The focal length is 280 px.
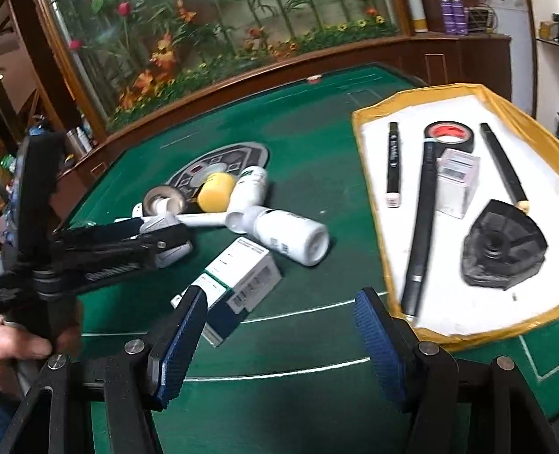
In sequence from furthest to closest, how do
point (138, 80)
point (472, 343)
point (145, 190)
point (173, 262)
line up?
point (138, 80)
point (145, 190)
point (173, 262)
point (472, 343)

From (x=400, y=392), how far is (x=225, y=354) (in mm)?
152

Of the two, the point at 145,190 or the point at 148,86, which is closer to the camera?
the point at 145,190

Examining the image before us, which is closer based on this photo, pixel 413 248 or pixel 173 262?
pixel 413 248

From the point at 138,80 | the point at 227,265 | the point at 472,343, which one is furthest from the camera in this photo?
the point at 138,80

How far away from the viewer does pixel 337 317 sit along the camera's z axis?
0.600 feet

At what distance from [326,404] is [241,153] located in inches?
14.71

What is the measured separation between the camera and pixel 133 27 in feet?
3.428

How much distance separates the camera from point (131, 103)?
4.271 ft

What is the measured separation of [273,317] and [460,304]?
0.130 metres

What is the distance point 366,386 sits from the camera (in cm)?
14.1

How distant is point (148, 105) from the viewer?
1313 millimetres

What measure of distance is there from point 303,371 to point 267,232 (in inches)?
4.45

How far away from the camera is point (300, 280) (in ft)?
0.714

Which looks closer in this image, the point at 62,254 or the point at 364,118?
the point at 62,254

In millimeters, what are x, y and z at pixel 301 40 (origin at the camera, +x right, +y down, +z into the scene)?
(109, -916, 1173)

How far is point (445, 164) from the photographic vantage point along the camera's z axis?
0.651 feet

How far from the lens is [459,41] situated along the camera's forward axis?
0.933m

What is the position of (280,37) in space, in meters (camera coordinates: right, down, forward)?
(0.003, -0.930, 1.175)

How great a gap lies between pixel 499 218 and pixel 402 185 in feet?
0.336

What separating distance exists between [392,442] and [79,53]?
187.1 centimetres

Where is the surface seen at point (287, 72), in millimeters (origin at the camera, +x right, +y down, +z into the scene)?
(38, -728, 1202)

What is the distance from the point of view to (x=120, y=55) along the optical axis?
113.3 cm
